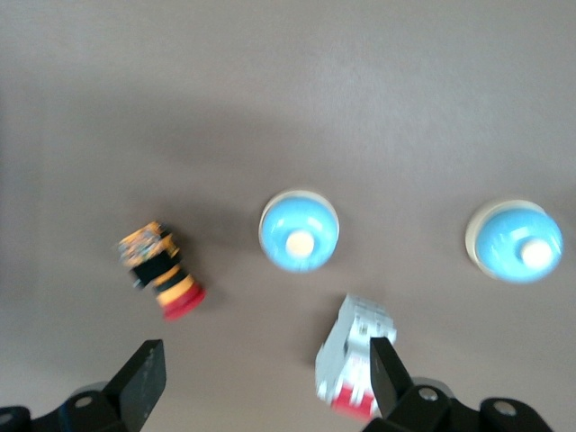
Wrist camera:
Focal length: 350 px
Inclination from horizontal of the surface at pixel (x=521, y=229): 38 degrees
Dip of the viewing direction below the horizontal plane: 74 degrees
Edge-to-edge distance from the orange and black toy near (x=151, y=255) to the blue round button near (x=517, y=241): 8.6 inches
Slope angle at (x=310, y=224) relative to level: 26 degrees
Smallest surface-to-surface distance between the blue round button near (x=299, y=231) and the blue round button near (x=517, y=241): 4.3 inches
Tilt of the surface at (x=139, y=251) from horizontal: 10 degrees
